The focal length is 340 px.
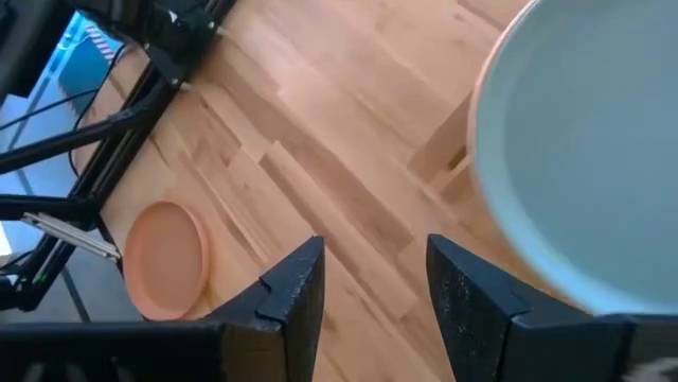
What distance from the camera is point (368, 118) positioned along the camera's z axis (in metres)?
0.42

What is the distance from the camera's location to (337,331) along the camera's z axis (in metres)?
0.42

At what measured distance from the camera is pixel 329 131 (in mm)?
442

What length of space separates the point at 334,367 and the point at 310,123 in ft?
1.01

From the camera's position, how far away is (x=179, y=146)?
564 millimetres

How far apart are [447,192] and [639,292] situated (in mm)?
220

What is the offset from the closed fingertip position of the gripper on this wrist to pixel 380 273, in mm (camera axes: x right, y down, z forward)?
(30, 76, 289)

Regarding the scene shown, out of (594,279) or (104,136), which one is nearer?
(594,279)

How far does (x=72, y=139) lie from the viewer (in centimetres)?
52.1

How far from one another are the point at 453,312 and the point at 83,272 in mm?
2720

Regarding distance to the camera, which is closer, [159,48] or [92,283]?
[159,48]

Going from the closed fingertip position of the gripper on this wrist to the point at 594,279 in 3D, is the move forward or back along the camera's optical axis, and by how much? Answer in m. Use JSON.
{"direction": "forward", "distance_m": 0.052}

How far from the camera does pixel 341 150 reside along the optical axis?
433mm

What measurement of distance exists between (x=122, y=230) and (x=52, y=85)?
2.41 meters

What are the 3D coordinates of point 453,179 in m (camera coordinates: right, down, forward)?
(0.117, -0.013, 0.371)

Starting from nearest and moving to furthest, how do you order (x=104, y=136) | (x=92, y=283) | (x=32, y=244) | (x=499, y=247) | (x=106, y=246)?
(x=499, y=247) < (x=104, y=136) < (x=106, y=246) < (x=32, y=244) < (x=92, y=283)

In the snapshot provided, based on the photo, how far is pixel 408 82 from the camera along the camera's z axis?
15.82 inches

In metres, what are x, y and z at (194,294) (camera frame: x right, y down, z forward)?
(-0.230, 0.156, 0.521)

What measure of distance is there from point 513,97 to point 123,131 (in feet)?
1.94

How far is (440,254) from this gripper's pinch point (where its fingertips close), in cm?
2.3

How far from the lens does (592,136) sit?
6.83 inches

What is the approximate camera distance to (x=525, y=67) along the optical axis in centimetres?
17.7

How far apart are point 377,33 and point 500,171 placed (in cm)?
30.9

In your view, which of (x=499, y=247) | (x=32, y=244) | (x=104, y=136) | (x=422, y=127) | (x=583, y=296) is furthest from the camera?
(x=32, y=244)

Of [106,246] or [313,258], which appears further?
[106,246]

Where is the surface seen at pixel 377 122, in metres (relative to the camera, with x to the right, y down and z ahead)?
(0.039, -0.083, 0.415)

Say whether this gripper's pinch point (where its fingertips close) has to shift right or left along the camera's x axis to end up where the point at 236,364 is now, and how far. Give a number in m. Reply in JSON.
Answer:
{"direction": "left", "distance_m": 0.023}
